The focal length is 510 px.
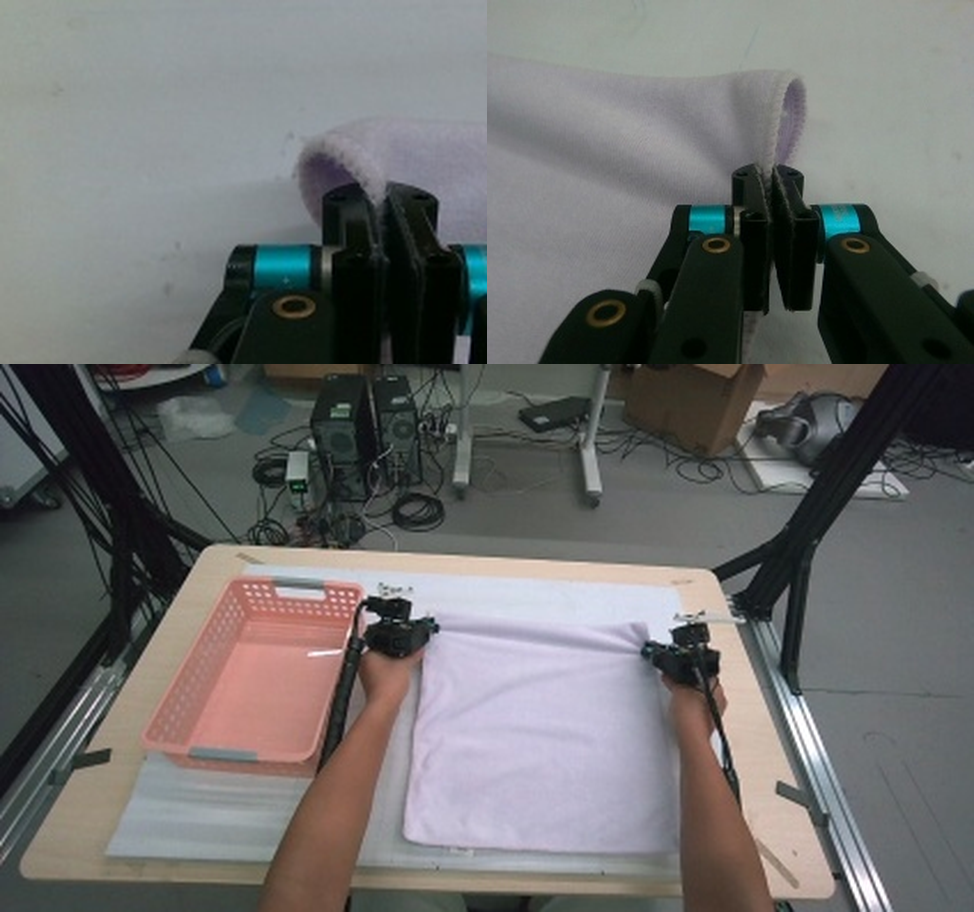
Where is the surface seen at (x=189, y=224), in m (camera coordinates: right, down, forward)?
(-0.014, 0.011, 0.139)

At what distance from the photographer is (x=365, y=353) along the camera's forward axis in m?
0.078

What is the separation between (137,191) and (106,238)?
0.054ft

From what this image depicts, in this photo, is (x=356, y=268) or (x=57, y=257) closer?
(x=356, y=268)

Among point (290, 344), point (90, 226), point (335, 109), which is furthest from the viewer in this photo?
point (335, 109)

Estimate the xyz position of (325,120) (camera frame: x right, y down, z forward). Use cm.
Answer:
(2.8, -2.0, 16.9)

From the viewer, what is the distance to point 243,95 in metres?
0.172

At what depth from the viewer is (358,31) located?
0.202m

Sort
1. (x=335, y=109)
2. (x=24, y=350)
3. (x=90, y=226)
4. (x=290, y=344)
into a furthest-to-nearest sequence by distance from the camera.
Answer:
(x=335, y=109), (x=90, y=226), (x=24, y=350), (x=290, y=344)

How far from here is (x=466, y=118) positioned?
178mm

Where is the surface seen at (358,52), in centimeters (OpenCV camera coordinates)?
(4.4, -5.0, 19.3)

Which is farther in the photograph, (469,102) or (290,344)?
(469,102)

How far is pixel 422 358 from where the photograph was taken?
0.075 metres

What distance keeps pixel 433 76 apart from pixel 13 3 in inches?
5.94

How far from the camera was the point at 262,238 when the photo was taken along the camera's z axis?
0.453 ft

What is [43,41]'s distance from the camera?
0.586 feet

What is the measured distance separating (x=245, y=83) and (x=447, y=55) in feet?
0.286

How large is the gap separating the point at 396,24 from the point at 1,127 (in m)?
0.149

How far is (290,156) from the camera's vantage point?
0.516 ft

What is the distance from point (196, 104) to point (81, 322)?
0.250ft

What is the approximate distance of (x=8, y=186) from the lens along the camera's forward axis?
5.59 inches

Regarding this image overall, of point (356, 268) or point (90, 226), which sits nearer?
point (356, 268)

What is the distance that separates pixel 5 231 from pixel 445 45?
0.561 ft
